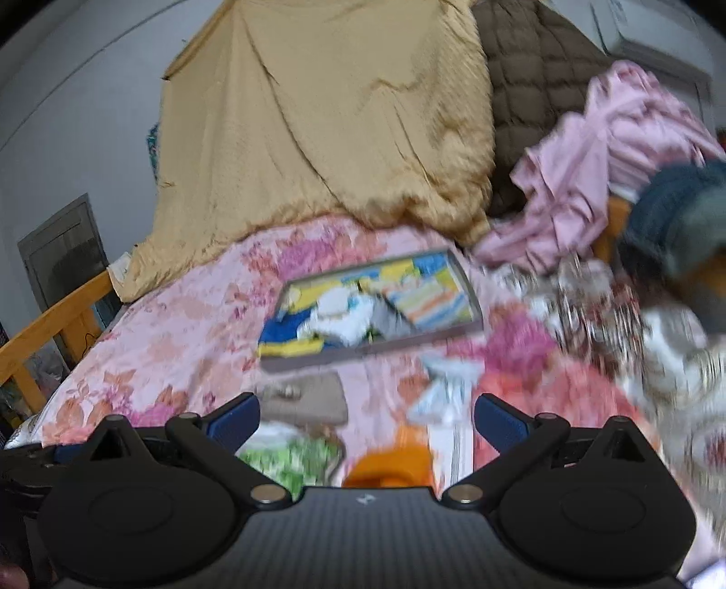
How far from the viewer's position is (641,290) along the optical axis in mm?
329

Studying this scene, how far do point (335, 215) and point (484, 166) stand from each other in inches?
15.26

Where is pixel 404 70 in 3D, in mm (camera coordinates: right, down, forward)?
(117, -769, 848)

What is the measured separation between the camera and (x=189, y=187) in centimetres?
101.1

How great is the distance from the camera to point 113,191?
121.0cm

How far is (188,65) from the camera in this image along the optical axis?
94.3cm

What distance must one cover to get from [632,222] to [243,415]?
43.3 centimetres

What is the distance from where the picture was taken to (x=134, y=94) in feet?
3.29

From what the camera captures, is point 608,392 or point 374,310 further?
point 374,310

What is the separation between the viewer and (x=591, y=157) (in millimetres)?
420

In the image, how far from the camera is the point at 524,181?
2.034 ft

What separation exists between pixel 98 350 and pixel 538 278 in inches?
31.10

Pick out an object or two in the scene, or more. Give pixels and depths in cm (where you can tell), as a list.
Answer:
- brown quilted cover (536, 68): 54.8 cm
- tan quilt (327, 118): 90.1 cm
- wooden bed rail (50, 317)
- grey shallow box (272, 363): 52.6 cm
- pink floral bedspread (182, 326): 62.9 cm

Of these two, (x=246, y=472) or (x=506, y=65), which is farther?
(x=506, y=65)

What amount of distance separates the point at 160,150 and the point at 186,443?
1.41m

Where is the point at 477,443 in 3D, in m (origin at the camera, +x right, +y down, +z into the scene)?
(0.113, 0.133, 0.316)

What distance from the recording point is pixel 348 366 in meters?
0.51

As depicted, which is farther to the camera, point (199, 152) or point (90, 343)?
point (199, 152)
